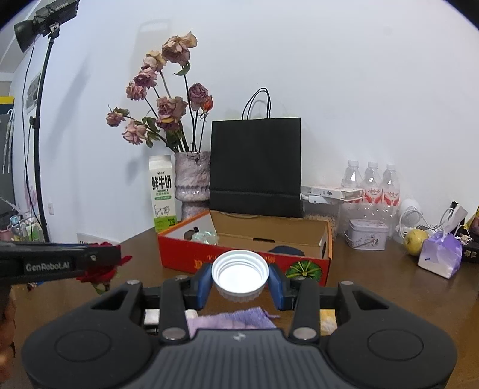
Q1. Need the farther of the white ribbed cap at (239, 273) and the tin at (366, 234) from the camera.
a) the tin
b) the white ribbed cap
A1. a) the tin

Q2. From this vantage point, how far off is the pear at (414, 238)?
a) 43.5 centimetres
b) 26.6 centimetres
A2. a) 43.5 centimetres

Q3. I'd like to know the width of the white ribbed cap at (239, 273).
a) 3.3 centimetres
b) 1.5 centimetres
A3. a) 3.3 centimetres

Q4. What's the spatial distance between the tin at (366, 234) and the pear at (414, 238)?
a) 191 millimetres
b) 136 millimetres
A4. b) 136 millimetres

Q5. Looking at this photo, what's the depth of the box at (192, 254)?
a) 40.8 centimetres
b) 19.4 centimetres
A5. a) 40.8 centimetres

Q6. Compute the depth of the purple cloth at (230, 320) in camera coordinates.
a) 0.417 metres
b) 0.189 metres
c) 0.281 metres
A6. c) 0.281 metres

